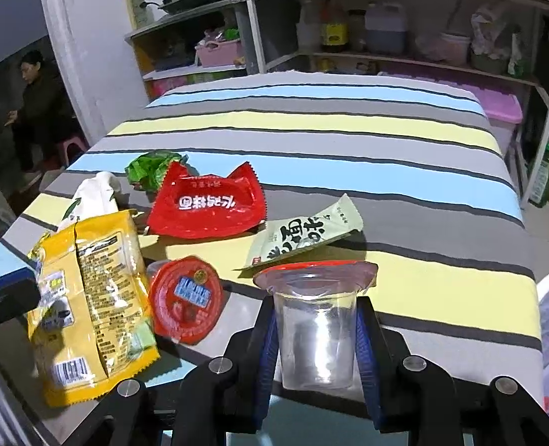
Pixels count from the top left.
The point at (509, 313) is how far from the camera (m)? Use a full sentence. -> As far as I can tell, the point at (509, 313) is 0.13 m from the camera.
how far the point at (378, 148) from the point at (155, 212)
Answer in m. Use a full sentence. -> The distance of the point at (378, 148) from the point at (155, 212) is about 0.21 m.
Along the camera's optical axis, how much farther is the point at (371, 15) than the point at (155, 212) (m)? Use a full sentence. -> Relative to the camera, the point at (371, 15) is deeper than the point at (155, 212) by 0.70 m.
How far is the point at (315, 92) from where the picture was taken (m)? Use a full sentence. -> Seen from the camera, the point at (315, 92) lies at a depth of 0.41 m.
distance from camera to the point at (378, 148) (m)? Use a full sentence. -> Looking through the camera, the point at (378, 148) is about 0.28 m away.
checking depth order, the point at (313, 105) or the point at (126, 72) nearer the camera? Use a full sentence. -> In the depth comparison of the point at (313, 105) and the point at (126, 72), the closer one is the point at (313, 105).
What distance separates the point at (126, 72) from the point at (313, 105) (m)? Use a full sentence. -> The point at (313, 105) lies at a distance from the point at (126, 72) of about 1.34 m.
